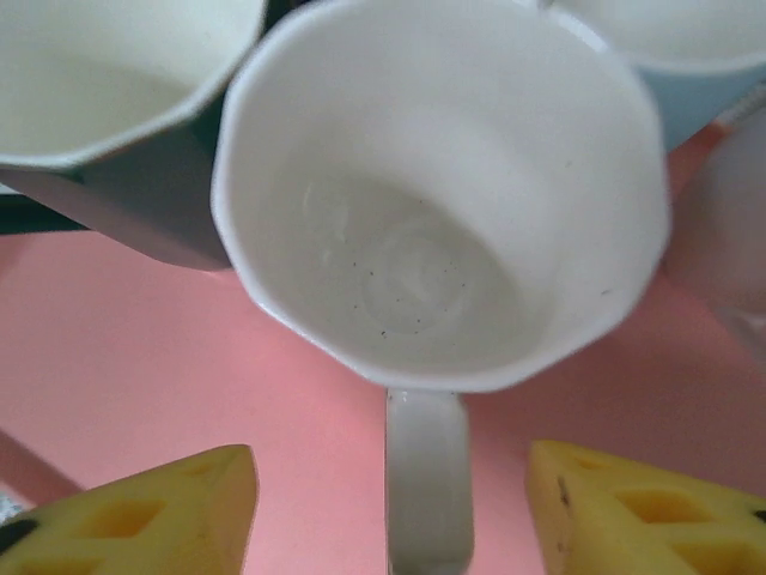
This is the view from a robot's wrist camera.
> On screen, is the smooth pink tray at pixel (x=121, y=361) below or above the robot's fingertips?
In the shot, the smooth pink tray at pixel (x=121, y=361) is above the robot's fingertips.
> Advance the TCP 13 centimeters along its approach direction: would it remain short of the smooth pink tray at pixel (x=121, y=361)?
no
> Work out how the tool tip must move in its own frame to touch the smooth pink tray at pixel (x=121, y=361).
The TCP reaches the smooth pink tray at pixel (x=121, y=361) after a tool-frame translation of 4.2 inches to the left, 1.3 inches down and 3.4 inches forward.
